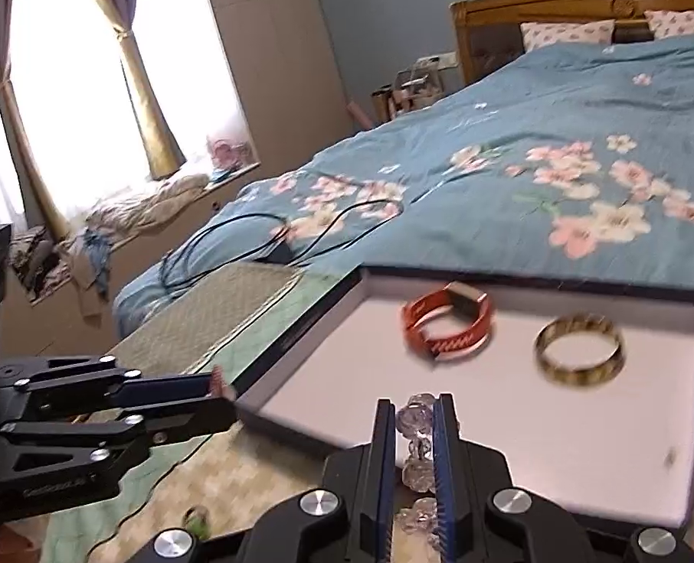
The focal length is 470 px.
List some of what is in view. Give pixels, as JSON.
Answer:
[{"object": "clear crystal bead bracelet", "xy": [417, 442]}]

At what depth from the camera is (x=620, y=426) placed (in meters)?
0.226

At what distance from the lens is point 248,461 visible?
30.0cm

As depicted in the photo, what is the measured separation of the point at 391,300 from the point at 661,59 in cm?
170.3

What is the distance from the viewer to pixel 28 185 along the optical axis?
193.1 cm

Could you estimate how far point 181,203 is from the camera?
227.4 cm

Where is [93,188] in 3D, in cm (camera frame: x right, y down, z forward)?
(-142.3, -51.8, 232.0)

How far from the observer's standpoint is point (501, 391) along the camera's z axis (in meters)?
0.285

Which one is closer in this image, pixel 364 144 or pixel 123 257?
pixel 364 144

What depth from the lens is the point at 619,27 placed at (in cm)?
159.2

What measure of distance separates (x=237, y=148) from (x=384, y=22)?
3.768 feet

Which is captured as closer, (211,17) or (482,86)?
(482,86)

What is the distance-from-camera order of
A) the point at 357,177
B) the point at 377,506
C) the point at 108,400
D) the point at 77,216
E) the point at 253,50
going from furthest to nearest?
1. the point at 253,50
2. the point at 77,216
3. the point at 357,177
4. the point at 108,400
5. the point at 377,506

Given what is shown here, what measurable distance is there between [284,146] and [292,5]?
3.031 ft

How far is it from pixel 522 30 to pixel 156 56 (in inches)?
77.46

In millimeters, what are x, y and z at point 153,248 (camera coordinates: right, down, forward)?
(-956, -163, 2180)

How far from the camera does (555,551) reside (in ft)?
0.193

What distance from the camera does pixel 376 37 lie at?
261.4 centimetres
